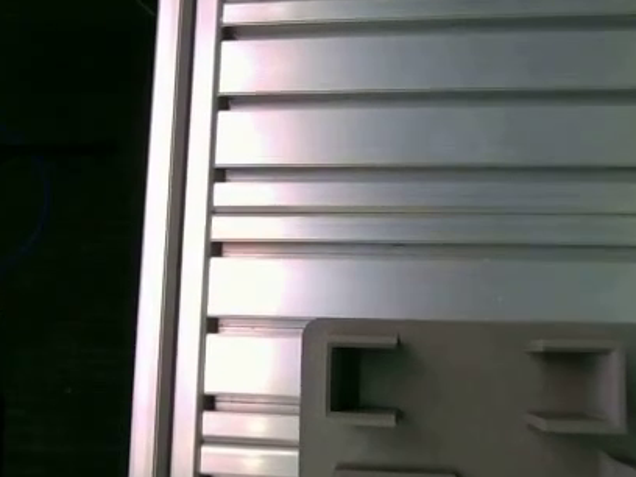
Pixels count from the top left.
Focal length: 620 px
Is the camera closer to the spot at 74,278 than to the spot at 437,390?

No.

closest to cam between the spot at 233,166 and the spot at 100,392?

spot at 233,166

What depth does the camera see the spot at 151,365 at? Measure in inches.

12.4

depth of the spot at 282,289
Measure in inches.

12.4

